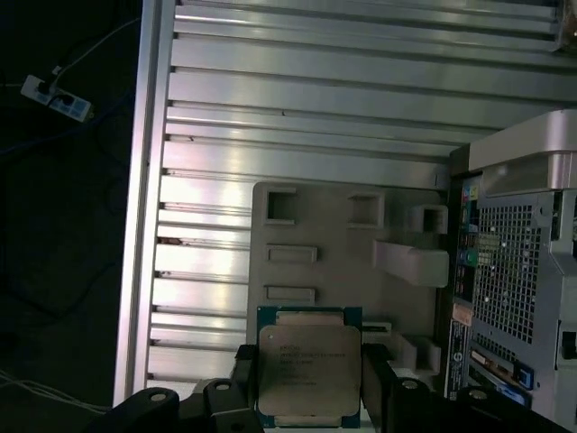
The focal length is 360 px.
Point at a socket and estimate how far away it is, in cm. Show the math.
Location: (78, 110)
Edge pixels: (24, 83), (90, 115)
Size in pixels = √((90 − 24)² + (115 − 83)²) = 73 px
Actual size ≈ 24.8 cm
Distance from the camera = focal length × actual size ÷ size in pixels = 360 × 24.8 ÷ 73 = 122.3 cm
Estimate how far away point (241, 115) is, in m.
0.41
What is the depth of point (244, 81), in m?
0.41
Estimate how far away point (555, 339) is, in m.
0.25
